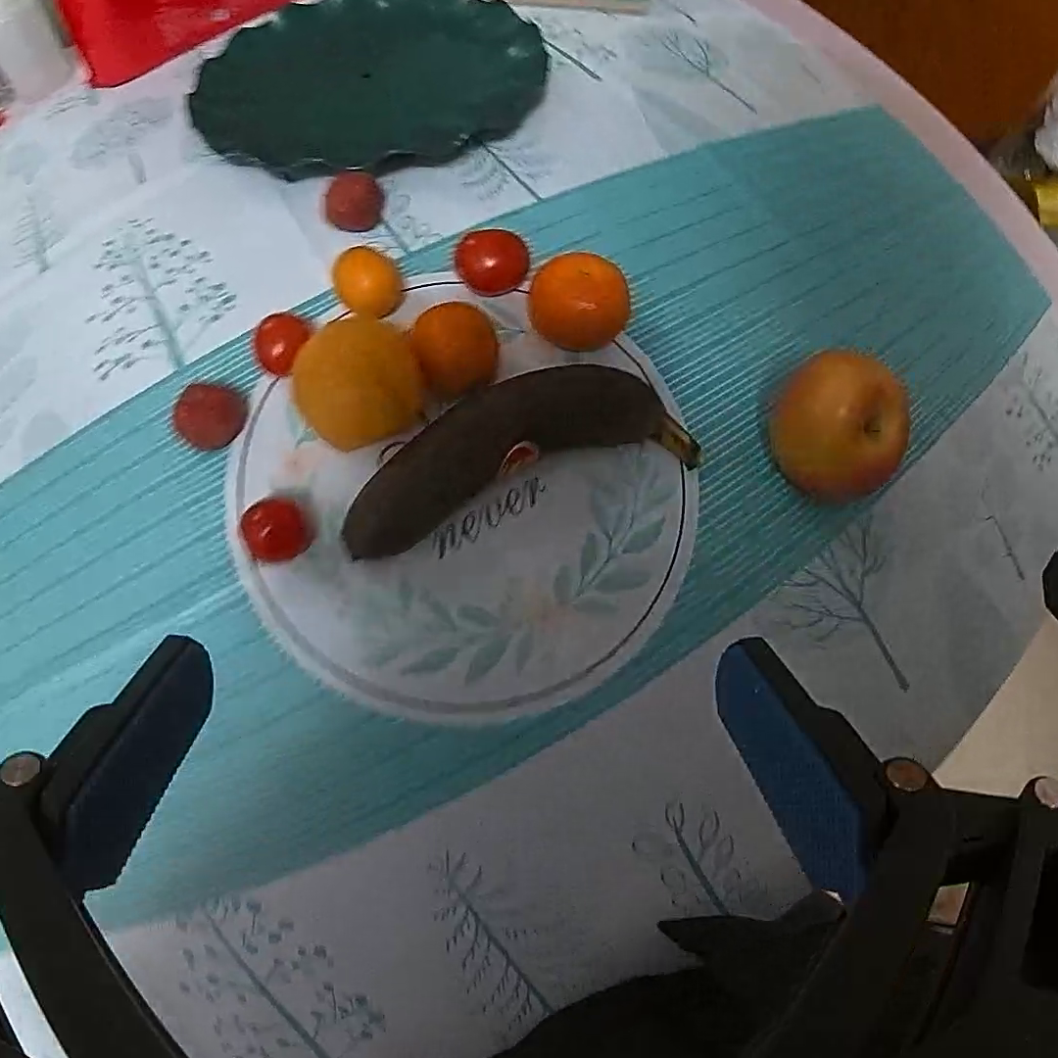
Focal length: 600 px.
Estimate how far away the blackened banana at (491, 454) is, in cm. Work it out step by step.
Actual size ~ 13.2 cm
Endpoints: (357, 494), (661, 404)
Size in pixels = sqrt((661 - 357)**2 + (494 - 404)**2) = 317 px
Depth = focal length * actual size / size in pixels = 600 * 13.2 / 317 = 25.0 cm
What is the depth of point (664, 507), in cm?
24.9
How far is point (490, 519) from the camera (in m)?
0.248
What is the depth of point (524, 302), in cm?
28.4
